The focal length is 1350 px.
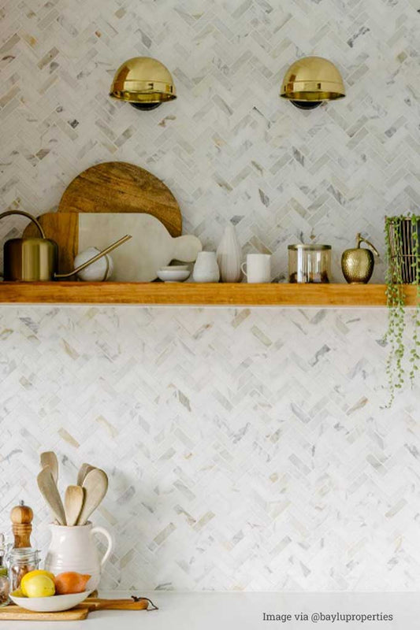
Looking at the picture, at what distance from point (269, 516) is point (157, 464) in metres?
0.36

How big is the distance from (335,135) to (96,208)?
740 millimetres

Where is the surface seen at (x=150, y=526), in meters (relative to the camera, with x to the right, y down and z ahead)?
(-0.18, 0.62, 3.96)

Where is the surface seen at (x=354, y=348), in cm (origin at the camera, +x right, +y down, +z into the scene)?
(43, 10, 399)

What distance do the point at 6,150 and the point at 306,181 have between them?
0.90 meters

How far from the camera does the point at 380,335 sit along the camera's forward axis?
399cm

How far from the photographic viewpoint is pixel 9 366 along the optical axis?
3.99m

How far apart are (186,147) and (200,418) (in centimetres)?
81

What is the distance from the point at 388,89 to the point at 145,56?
73cm

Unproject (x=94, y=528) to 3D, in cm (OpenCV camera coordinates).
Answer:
(-32, 59, 375)

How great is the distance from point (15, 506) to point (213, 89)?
135cm

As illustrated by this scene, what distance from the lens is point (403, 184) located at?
4.01 metres

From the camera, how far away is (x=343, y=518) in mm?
3964

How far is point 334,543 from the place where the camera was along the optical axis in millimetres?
3958

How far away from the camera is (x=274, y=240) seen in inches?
158

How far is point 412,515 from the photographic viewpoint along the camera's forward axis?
156 inches

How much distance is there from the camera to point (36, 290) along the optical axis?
11.7 feet

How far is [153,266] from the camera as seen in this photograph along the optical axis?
12.8 feet
